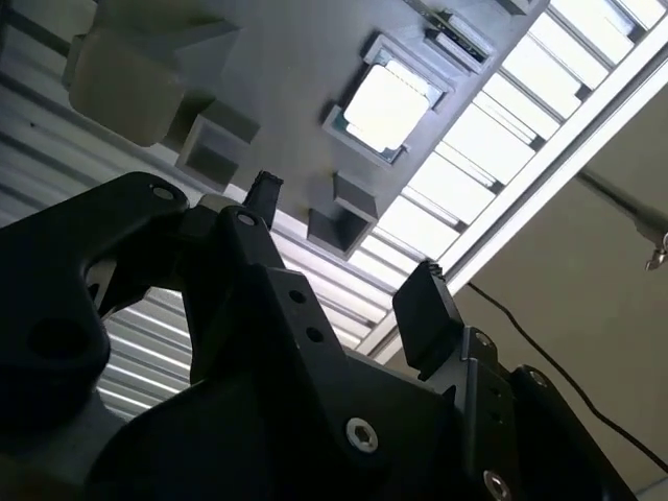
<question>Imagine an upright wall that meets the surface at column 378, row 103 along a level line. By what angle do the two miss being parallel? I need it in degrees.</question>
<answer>86 deg</answer>
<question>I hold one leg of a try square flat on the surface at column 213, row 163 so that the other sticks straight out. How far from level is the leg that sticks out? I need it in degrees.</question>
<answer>2 deg</answer>
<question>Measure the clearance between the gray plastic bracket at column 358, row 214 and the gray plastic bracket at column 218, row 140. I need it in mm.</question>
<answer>57 mm</answer>
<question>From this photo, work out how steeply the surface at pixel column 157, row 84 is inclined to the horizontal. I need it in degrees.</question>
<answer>12 deg</answer>
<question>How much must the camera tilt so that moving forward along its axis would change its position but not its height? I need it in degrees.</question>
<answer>56 deg</answer>
